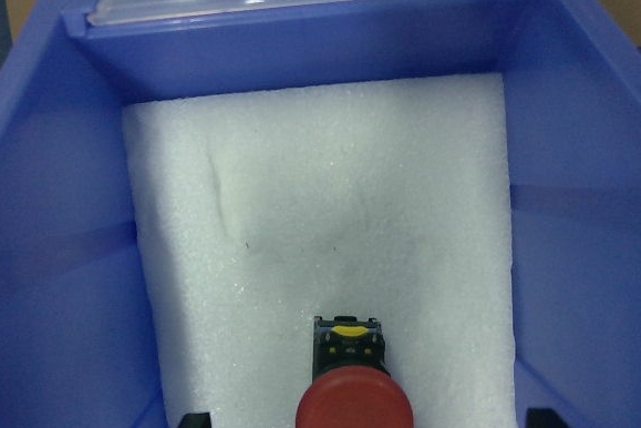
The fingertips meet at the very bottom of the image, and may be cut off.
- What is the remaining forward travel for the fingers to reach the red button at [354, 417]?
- It's 6 millimeters.
